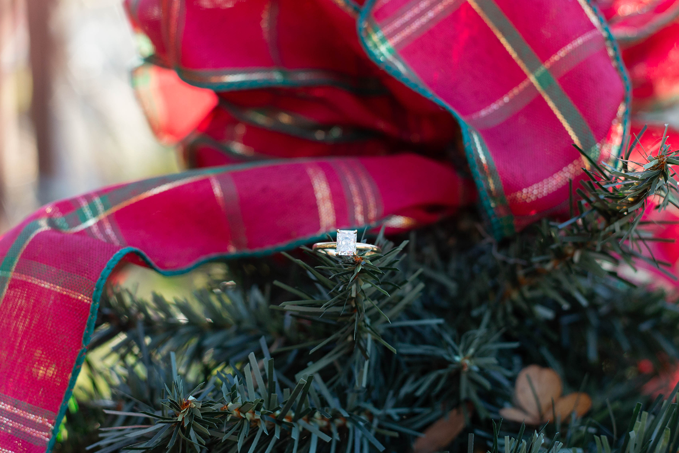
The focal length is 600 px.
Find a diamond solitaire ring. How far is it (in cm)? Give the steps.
Pixel: (346, 245)
Edges: (314, 244), (381, 248)
Apparent size = √((381 - 314)² + (248 - 244)²) = 67 px
Physical size ≈ 1.9 cm
Distance = focal length · physical size / apparent size = 600 · 1.9 / 67 = 17.0 cm
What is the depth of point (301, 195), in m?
0.241
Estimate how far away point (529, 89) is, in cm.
22.9
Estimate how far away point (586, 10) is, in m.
0.228
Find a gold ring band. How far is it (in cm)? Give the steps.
Pixel: (333, 248)
Edges: (312, 247), (381, 249)
Apparent size = √((381 - 312)² + (249 - 247)²) = 69 px
Physical size ≈ 2.1 cm
Distance = focal length · physical size / apparent size = 600 · 2.1 / 69 = 18.3 cm
